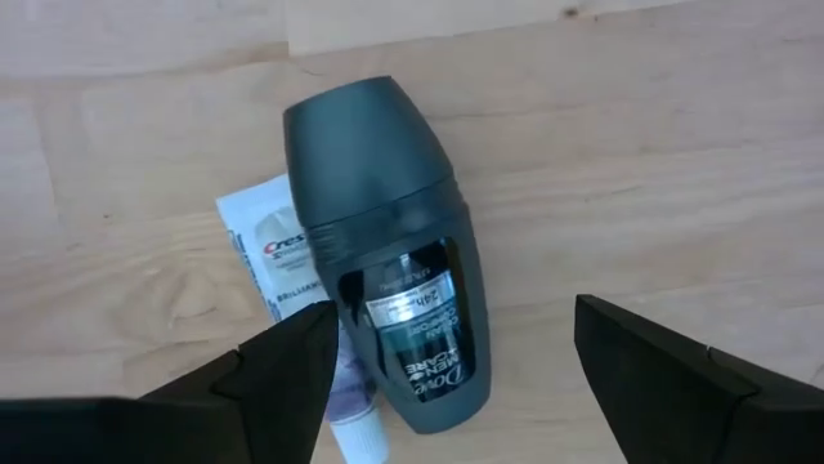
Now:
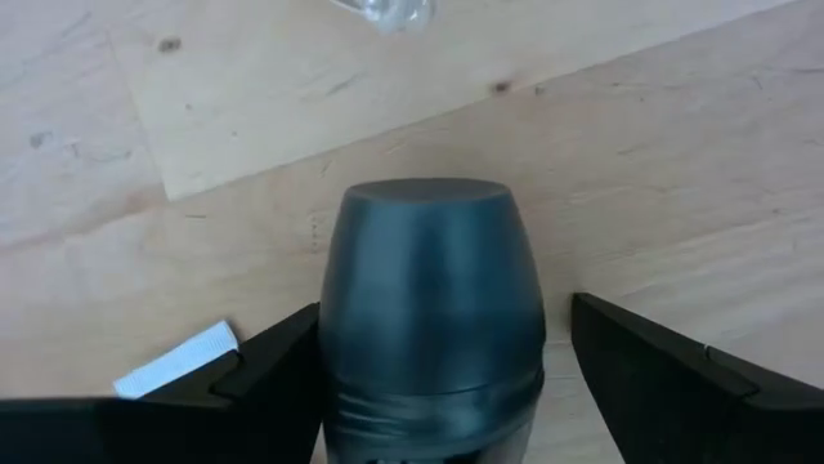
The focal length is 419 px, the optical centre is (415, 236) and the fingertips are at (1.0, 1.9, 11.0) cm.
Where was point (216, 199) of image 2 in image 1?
[333, 61]
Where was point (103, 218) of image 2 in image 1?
[230, 63]
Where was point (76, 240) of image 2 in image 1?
[203, 77]
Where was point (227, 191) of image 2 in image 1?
[343, 56]
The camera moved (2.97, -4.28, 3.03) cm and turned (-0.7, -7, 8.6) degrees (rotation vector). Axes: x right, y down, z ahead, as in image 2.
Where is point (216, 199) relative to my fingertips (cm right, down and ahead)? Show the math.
In image 1: (333, 61)
Lens distortion: small
Without the rotation = (333, 61) rotated by (0.7, 7, -8.6) degrees = (360, 69)
Parallax in x = 360 - 216 = 144 px
Pixels from centre = 360 - 415 = -55 px
Depth = (focal length · move right - pixels from centre · move ahead) / parallax = (419 · 2.97 - (-55) · 3.03) / 144 = (1244.43 - (-166.65)) / 144 = 1411.08 / 144 = 9.8 cm
Right of the camera = (x - centre x) · depth / focal length = (216 - 415) · 9.8 / 419 = -4.7 cm
Down from the camera = (y - centre y) · depth / focal length = (199 - 236) · 9.8 / 419 = -0.9 cm
From the fingertips = (right, down, depth) - fingertips = (-4.7, -0.9, 9.8) - (1.0, 1.9, 11.0) = (-5.7, -2.8, -1.2) cm
If I closed now, would that point be between the fingertips? no
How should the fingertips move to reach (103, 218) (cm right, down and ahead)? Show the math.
In image 1: (230, 63)
Lens distortion: small
Without the rotation = (230, 63) rotated by (0.7, 7, -8.6) degrees = (265, 90)
Parallax in x = 265 - 103 = 162 px
Pixels from centre = 265 - 415 = -150 px
Depth = (focal length · move right - pixels from centre · move ahead) / parallax = (419 · 2.97 - (-150) · 3.03) / 162 = (1244.43 - (-454.5)) / 162 = 1698.93 / 162 = 10.5 cm
Right of the camera ≈ -8.0 cm
Down from the camera ≈ -0.5 cm
From the fingertips = (right, down, depth) - fingertips = (-8.0, -0.5, 10.5) - (1.0, 1.9, 11.0) = (-9.0, -2.4, -0.5) cm
If I closed now, would that point be between the fingertips? no
